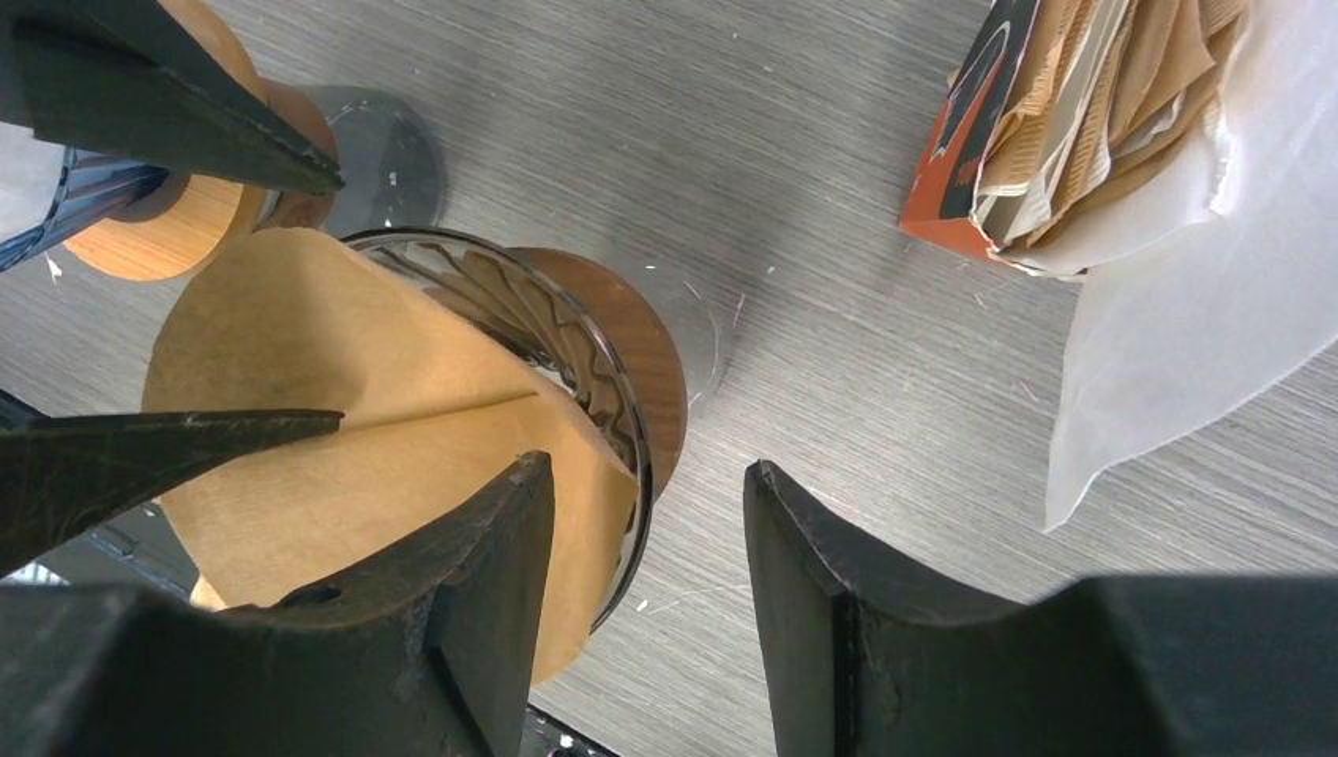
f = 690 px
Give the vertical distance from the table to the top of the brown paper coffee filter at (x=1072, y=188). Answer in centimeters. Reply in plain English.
Its top is 14 centimetres up.
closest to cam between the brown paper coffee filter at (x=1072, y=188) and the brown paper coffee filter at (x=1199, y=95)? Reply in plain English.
The brown paper coffee filter at (x=1199, y=95).
